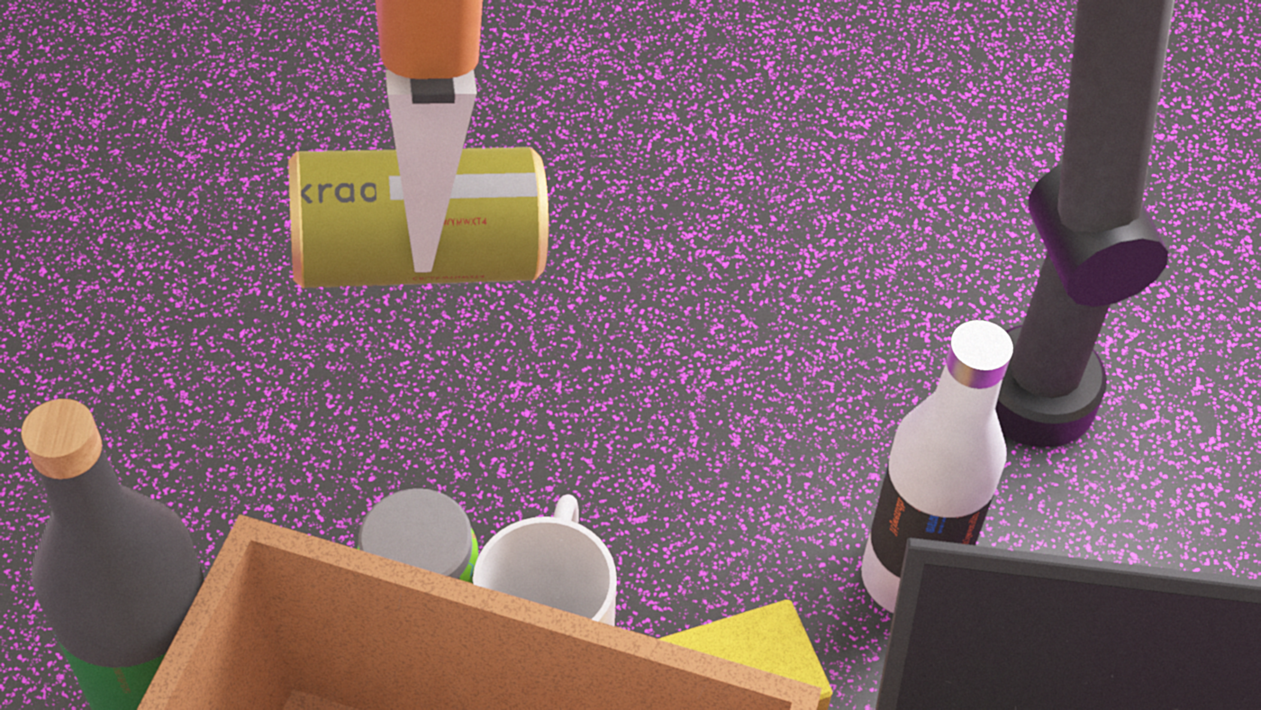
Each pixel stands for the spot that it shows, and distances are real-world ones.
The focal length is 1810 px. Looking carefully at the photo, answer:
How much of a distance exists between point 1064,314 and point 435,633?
0.41 meters

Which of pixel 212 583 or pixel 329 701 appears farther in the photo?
pixel 329 701

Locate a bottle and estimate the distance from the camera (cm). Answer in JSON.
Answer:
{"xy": [942, 460], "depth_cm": 94.7}

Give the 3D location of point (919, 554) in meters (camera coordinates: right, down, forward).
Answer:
(0.138, 0.095, 0.864)

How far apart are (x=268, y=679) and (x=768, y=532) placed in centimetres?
31.3

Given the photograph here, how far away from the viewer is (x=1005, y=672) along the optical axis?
89.6 cm

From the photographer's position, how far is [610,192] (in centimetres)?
125.9

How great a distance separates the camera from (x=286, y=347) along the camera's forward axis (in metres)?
1.17

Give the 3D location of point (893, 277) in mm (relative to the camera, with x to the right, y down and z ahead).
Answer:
(178, -53, 1221)

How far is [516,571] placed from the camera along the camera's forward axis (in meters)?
1.01

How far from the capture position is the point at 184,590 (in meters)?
0.86

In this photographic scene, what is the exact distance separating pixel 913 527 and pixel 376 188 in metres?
0.35

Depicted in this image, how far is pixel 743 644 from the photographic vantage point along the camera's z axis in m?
1.02

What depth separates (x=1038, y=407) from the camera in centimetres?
111.8

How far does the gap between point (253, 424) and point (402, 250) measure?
1.048 ft

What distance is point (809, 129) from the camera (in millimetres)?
1300

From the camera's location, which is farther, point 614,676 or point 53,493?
point 614,676
